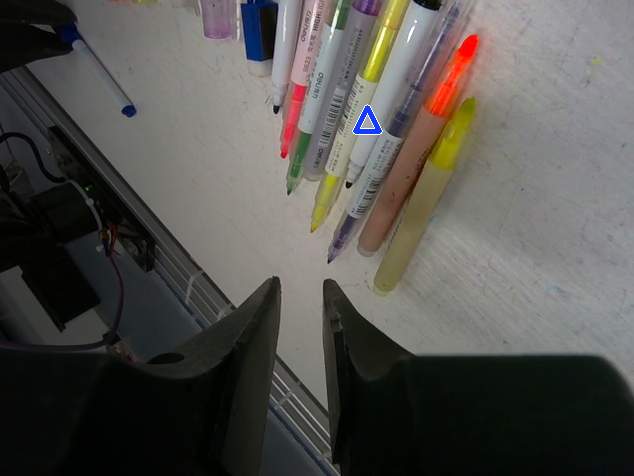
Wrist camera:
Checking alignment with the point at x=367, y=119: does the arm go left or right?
right
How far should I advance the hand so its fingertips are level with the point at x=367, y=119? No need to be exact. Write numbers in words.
two inches
